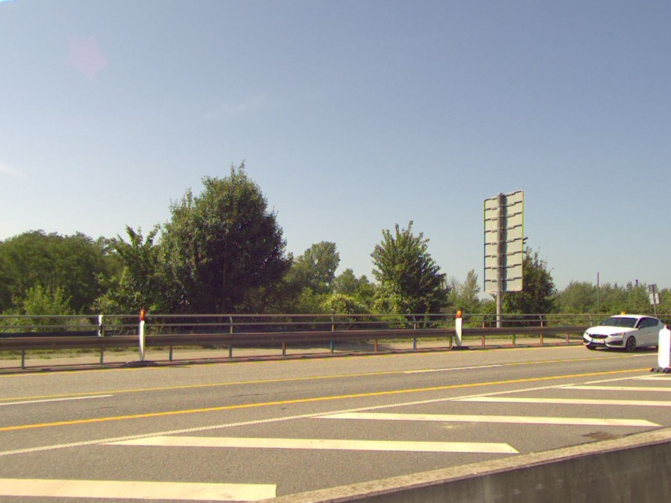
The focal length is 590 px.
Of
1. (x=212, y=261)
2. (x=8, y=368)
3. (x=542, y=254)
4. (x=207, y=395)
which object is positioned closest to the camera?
(x=207, y=395)

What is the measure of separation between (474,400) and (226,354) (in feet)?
29.7

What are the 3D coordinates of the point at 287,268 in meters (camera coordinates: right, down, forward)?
(-2.11, 0.70, 25.38)

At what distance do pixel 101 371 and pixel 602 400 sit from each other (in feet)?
35.5

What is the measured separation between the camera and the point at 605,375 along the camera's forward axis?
15324 millimetres

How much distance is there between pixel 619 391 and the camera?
12718 millimetres

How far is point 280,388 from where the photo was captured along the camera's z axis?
11837 mm

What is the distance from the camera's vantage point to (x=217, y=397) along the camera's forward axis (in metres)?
10.4

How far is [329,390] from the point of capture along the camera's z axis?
11693 millimetres

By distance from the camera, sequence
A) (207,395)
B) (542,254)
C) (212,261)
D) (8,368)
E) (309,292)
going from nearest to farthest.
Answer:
(207,395)
(8,368)
(212,261)
(309,292)
(542,254)

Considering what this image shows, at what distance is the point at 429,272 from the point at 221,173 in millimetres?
14590

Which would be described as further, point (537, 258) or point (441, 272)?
point (537, 258)

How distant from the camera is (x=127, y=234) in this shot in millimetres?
22817

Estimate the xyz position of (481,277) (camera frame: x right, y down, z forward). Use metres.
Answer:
(8.31, 1.46, 34.37)

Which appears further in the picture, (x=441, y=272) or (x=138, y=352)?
(x=441, y=272)

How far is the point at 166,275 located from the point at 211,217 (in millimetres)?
3814

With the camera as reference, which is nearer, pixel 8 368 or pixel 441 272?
pixel 8 368

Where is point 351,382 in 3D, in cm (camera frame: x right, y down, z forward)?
(34, 275, 1276)

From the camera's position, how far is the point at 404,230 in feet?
110

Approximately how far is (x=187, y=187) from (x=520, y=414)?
17.8 m

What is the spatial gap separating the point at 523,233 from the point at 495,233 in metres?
1.77

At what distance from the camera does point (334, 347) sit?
20.9 metres

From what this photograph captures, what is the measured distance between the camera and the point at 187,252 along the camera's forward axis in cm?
2200
